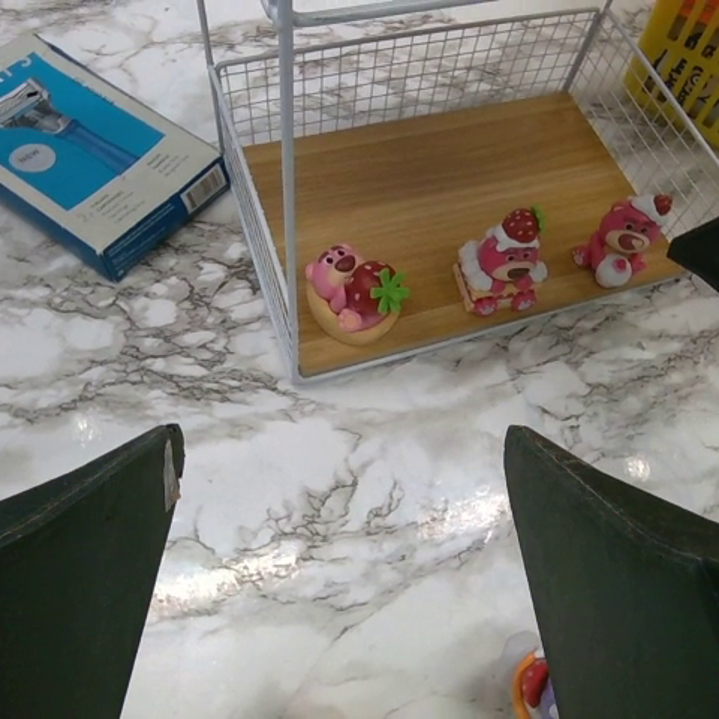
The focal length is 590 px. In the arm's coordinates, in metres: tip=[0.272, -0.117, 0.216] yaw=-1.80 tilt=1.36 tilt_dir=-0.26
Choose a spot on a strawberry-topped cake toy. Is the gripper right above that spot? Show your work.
Strawberry-topped cake toy: at (357, 295)
Spot straight below the gripper: (318, 567)
Error right in the image ≈ 0.016 m
Error up in the image ≈ 0.139 m
Image right, in the arm's axes = (cos(yaw), sin(yaw)) = (cos(-1.80), sin(-1.80)) = (-0.227, -0.974)
Image up, in the arm's axes = (-sin(yaw), cos(yaw)) = (0.974, -0.227)
Move = error right * image right + error up * image up = 0.016 * (-0.227, -0.974) + 0.139 * (0.974, -0.227) = (0.132, -0.047) m
Goal = tip + move = (0.272, -0.117) + (0.132, -0.047) = (0.404, -0.164) m
Distance to move = sqrt(0.132^2 + (-0.047)^2) = 0.140 m
Lined up (within 0.02 m)? 0.140 >= 0.02, so no
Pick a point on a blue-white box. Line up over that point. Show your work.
Blue-white box: at (54, 141)
Spot straight below the gripper: (318, 567)
Error right in the image ≈ -0.192 m
Error up in the image ≈ 0.272 m
Image right, in the arm's axes = (cos(yaw), sin(yaw)) = (cos(-1.80), sin(-1.80)) = (-0.227, -0.974)
Image up, in the arm's axes = (-sin(yaw), cos(yaw)) = (0.974, -0.227)
Move = error right * image right + error up * image up = -0.192 * (-0.227, -0.974) + 0.272 * (0.974, -0.227) = (0.309, 0.125) m
Goal = tip + move = (0.272, -0.117) + (0.309, 0.125) = (0.581, 0.008) m
Distance to move = sqrt(0.309^2 + 0.125^2) = 0.333 m
Lined up to begin with (within 0.02 m)? 0.333 >= 0.02, so no
